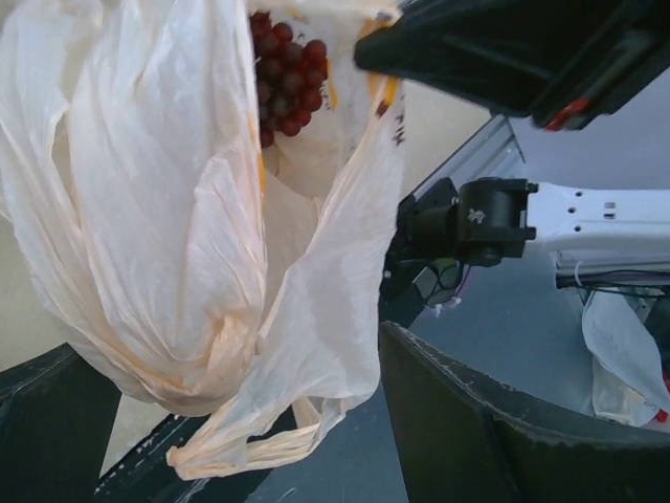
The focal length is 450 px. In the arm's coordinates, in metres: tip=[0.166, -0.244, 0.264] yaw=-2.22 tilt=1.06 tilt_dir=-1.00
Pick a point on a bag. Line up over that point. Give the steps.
Bag: at (203, 245)
Going straight down, the gripper lands at: (99, 316)
Gap right in the picture: about -0.026 m, ignoring height (the point only appears right of the landing spot because of the viewpoint)
Gap up in the picture: about 0.023 m
Picture right, in the arm's axes = (cos(yaw), sin(yaw)) = (cos(-2.22), sin(-2.22)) = (-0.605, -0.797)
Picture up, in the arm's axes = (-sin(yaw), cos(yaw)) = (0.797, -0.605)
Move = gap right * picture right + gap up * picture up = -0.026 * (-0.605, -0.797) + 0.023 * (0.797, -0.605) = (0.034, 0.007) m
Target = tip + move = (0.166, -0.244) + (0.034, 0.007) = (0.200, -0.237) m
Distance to move = sqrt(0.034^2 + 0.007^2) = 0.035 m
Lined up to begin with (within 0.02 m)? 0.035 >= 0.02, so no
